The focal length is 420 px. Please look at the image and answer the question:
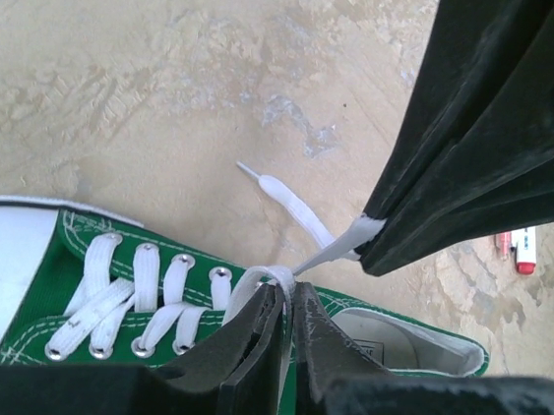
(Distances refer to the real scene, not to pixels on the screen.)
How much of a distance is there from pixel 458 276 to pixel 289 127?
0.159m

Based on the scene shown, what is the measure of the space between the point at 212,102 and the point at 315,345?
229 mm

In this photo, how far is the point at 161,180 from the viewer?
25.8 centimetres

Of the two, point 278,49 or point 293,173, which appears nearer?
point 293,173

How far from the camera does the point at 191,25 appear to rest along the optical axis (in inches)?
12.15

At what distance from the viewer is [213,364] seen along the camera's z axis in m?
0.077

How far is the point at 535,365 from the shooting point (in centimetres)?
27.9

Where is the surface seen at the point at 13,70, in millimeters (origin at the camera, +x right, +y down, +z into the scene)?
(-152, -79, 259)

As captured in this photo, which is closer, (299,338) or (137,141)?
(299,338)

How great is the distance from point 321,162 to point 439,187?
20.6 cm

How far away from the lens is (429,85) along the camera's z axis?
0.285 ft

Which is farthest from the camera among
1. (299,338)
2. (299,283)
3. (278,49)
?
(278,49)

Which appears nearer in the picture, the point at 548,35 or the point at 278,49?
the point at 548,35

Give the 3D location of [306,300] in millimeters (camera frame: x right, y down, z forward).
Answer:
(9, 27, 121)

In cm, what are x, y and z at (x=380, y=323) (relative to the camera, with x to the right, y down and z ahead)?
(5.0, 5.6, 19.8)

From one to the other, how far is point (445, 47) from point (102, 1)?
0.924 feet

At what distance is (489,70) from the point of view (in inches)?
2.94

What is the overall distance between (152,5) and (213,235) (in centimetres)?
17.3

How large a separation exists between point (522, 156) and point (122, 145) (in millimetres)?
233

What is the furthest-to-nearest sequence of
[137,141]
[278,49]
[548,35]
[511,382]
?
[278,49] > [137,141] > [548,35] > [511,382]

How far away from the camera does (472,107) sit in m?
0.081

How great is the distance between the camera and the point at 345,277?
0.266 meters

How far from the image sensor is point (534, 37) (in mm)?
69
